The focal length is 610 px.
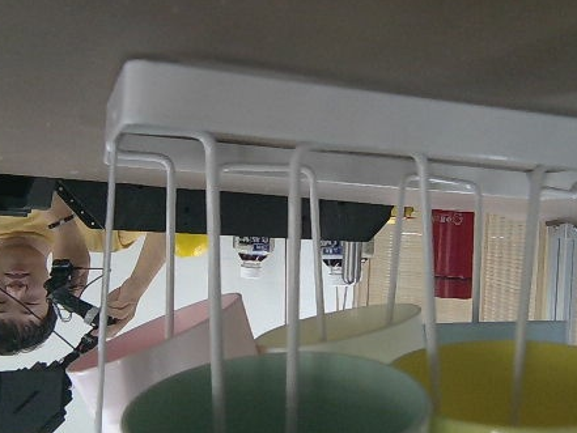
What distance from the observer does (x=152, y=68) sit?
5.34 inches

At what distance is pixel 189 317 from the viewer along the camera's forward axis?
27.4cm

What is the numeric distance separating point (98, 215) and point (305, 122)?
480 mm

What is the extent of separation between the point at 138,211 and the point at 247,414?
1.482 ft

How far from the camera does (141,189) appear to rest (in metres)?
0.612

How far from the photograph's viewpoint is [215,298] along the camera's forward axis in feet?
0.545

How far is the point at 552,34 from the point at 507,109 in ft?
0.202

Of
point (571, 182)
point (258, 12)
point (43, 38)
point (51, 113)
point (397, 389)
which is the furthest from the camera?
point (571, 182)

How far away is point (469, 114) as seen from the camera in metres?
0.164

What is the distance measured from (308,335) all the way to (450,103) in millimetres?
135

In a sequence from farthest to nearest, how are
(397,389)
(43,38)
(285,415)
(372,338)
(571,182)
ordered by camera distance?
(571,182), (372,338), (285,415), (397,389), (43,38)

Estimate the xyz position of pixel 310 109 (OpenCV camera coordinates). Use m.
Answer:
(0.005, -0.026, 0.148)

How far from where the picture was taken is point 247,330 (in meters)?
0.246

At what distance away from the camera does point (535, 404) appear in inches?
7.89

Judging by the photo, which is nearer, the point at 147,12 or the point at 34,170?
the point at 147,12

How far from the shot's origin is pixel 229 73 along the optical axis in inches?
5.56

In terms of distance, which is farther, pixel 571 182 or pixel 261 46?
pixel 571 182

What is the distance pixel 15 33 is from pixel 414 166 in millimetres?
218

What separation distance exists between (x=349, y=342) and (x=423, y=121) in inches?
4.21

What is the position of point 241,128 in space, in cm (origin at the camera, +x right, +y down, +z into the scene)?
(-1.1, -2.0, 14.2)

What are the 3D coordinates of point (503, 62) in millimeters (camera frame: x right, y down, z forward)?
(44, -32, 125)

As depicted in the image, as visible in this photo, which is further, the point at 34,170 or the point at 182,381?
the point at 34,170

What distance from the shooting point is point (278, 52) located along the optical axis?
0.415 ft
